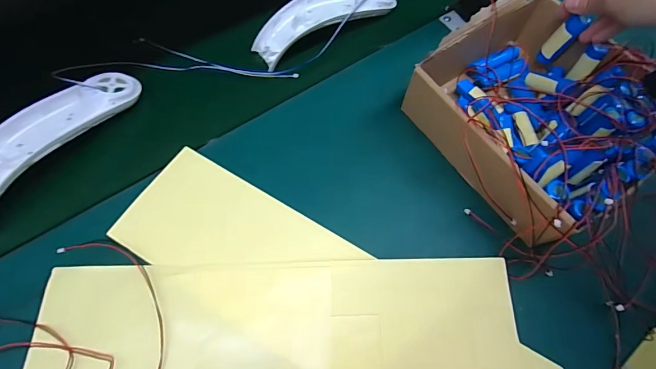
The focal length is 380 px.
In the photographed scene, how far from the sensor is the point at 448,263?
14.11 inches

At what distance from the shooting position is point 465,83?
423mm

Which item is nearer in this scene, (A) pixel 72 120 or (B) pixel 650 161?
(B) pixel 650 161

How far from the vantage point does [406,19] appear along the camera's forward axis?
2.347 ft

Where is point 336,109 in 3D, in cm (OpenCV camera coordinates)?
(1.0, -8.2, 41.7)

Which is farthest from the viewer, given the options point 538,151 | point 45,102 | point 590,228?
point 45,102

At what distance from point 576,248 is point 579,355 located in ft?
0.32

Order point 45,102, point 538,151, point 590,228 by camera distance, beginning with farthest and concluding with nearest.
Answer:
point 45,102 → point 538,151 → point 590,228

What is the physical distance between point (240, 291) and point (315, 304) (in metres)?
0.07

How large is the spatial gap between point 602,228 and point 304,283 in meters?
0.25

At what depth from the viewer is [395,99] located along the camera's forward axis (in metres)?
0.42

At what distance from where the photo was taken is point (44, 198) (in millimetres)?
397

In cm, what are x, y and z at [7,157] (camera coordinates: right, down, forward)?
(-29.4, -2.6, 35.1)

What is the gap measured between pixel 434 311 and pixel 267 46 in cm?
33.6

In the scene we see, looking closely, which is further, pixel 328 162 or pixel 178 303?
pixel 328 162

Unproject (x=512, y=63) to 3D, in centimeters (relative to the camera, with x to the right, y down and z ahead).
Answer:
(22.2, -14.6, 45.4)

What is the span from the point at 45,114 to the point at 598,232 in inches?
20.25

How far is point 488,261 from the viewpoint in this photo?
1.174 feet

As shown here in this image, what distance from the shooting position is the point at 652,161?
0.33 m

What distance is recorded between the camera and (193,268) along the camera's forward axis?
34.6 cm

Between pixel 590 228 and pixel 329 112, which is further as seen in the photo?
pixel 329 112

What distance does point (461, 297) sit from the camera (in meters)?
0.35

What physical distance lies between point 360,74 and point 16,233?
1.273ft
